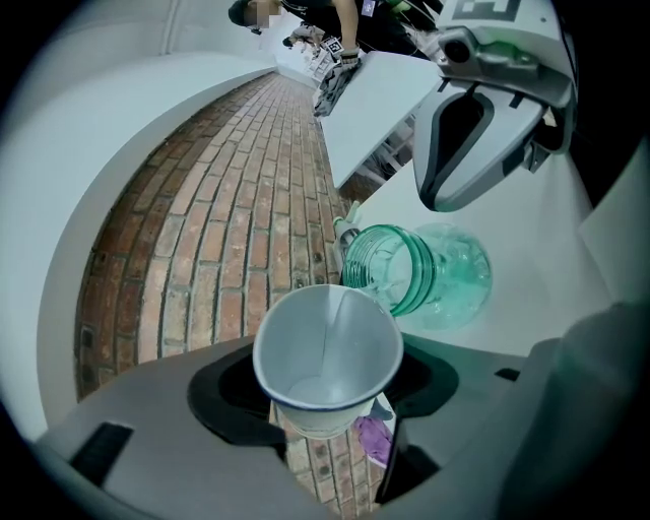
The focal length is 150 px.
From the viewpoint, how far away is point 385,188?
37.1 cm

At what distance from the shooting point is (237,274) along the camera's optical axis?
329mm

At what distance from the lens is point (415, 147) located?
0.094m

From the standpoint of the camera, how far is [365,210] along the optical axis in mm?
428

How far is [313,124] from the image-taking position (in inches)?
38.84

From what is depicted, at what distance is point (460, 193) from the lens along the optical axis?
7.0cm

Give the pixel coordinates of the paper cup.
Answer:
(326, 349)

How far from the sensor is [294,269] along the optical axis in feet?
1.344

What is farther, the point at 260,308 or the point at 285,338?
the point at 260,308

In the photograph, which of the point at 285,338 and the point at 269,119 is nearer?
the point at 285,338

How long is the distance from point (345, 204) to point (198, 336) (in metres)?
0.685

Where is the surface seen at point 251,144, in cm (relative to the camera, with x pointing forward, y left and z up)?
(53.9, 31.3, 49.0)

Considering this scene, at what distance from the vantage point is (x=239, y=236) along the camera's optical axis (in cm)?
36.8

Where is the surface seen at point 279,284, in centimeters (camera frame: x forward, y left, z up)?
(37.2, 11.0, -6.8)

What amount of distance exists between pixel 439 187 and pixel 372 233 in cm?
5.5

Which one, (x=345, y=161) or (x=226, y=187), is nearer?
(x=226, y=187)

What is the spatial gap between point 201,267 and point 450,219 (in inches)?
20.42

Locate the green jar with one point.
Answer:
(427, 274)

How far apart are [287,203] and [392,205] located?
0.332 meters
